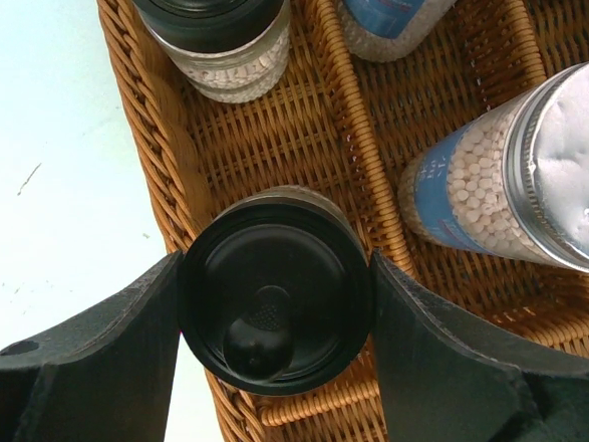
Does the spot at (340, 323) appear closer to the camera than the spot at (47, 257) in this picture? Return JSON.
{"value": true}

Could you tell me how far apart the spot at (383, 313) and the spot at (394, 153) really are? (in centimetres) A rough figure will do. Return JSON.
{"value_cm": 15}

What's the distance from my viewpoint to the spot at (507, 260)? (in centimetres) A rough figure will do. Return JSON.
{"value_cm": 26}

What's the distance to the spot at (383, 313) from the camera position? (in centimetres) A rough figure will do. Return JSON.
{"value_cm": 13}

Does the spot at (178, 169) lie farther from the camera than the spot at (372, 400)? Return JSON.
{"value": false}

